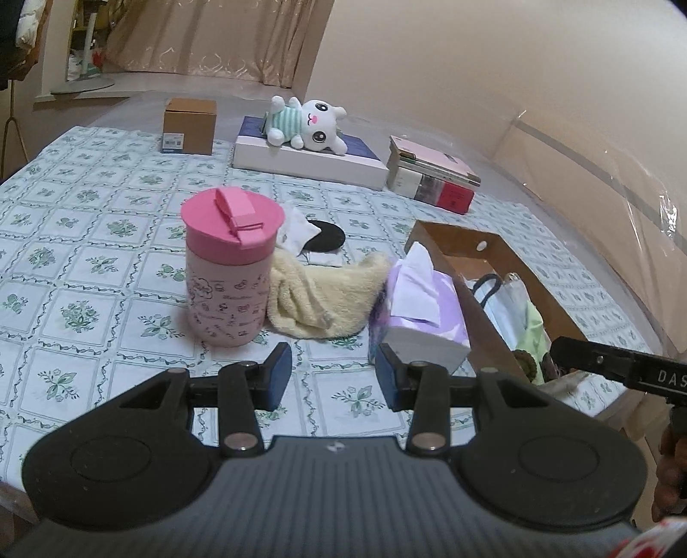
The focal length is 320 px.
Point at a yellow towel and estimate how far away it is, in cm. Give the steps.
Pixel: (313, 301)
Edge pixels: (327, 338), (329, 267)
Apparent size = sqrt((329 - 327)^2 + (338 - 267)^2) = 71 px
Actual size ≈ 8.1 cm
Depth = focal length * actual size / apparent size = 320 * 8.1 / 71 = 36.5 cm
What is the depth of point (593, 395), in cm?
39.0
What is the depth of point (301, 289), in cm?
34.3
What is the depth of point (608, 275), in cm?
90.8
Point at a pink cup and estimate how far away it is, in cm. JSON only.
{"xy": [232, 225], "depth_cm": 23.5}
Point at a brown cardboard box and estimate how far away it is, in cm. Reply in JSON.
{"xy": [189, 119], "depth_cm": 59.4}
